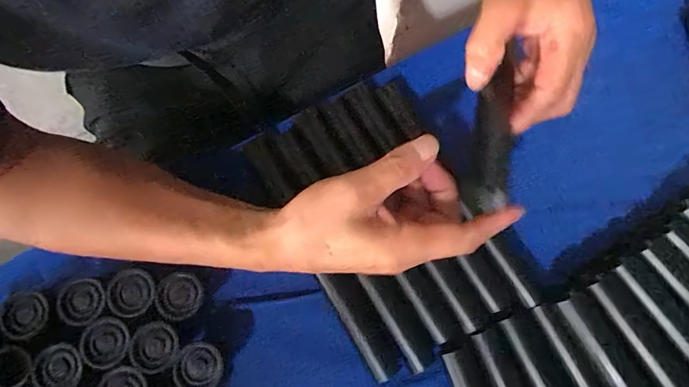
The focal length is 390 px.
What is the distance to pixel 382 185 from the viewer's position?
0.798 feet

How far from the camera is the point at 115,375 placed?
0.906ft

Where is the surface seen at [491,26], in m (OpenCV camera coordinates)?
(0.098, -0.111, 0.265)

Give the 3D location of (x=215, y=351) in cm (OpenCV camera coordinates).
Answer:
(-9.5, 11.7, 28.9)

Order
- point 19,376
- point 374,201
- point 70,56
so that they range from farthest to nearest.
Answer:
point 70,56, point 19,376, point 374,201

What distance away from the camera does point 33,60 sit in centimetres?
27.5

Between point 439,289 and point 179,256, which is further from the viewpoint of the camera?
point 439,289

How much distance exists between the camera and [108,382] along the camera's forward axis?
0.275m

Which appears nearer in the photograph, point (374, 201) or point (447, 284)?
point (374, 201)

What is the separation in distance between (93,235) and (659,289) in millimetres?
421

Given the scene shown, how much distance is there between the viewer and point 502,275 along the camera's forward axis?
0.321 metres

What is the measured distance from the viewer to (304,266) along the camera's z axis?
9.88 inches

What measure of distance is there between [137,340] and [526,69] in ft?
1.185

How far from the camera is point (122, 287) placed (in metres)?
0.296

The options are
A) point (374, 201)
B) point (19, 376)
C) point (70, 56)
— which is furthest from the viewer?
point (70, 56)

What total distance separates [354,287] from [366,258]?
7.7 centimetres

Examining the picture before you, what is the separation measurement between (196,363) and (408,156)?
210 mm

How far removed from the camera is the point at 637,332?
0.953ft

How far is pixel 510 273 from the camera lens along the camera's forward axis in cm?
32.1

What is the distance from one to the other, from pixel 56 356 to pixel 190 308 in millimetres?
92

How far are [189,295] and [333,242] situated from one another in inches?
5.16

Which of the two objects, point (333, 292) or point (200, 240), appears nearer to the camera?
point (200, 240)

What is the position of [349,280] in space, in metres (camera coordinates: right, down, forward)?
(0.004, 0.068, 0.310)
